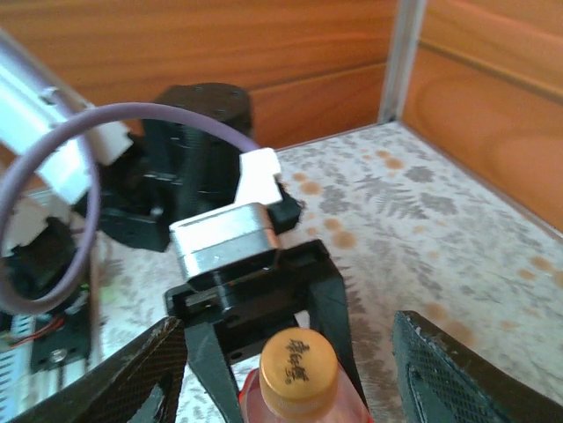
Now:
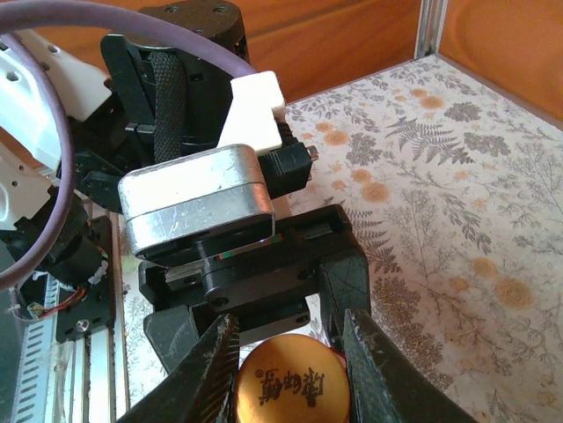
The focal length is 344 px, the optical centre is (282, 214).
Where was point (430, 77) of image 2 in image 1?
[393, 141]
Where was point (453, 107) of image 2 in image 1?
[411, 170]
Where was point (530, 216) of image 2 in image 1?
[473, 268]
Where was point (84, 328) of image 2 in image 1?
[59, 358]
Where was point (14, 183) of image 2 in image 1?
[16, 212]
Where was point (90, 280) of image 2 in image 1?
[67, 310]
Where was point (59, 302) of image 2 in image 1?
[34, 331]
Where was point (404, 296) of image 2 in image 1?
[367, 335]
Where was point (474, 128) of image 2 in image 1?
[428, 189]
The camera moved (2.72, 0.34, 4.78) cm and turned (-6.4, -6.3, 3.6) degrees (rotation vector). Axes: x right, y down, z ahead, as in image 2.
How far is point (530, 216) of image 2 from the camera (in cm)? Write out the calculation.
In image 1: (473, 268)
Lens distortion: small
Corrected for the turn = (473, 268) rotated by (6.4, 6.3, -3.6) degrees = (526, 218)
Shift in x = 526 - 530 = -4 px, too small to triangulate
Depth ≈ 44.2 cm
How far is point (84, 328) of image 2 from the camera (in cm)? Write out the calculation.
In image 1: (59, 358)
Lens distortion: small
Corrected for the turn = (59, 358) rotated by (6.4, 6.3, -3.6) degrees = (124, 319)
Shift in x = 124 - 84 = 40 px
Pixels from centre = 124 - 282 = -158 px
Depth = (focal length · move right - pixels from centre · move ahead) / shift = (344 · 2.72 - (-158) · 4.78) / 40 = (935.68 - (-755.24)) / 40 = 1690.92 / 40 = 42.3 cm
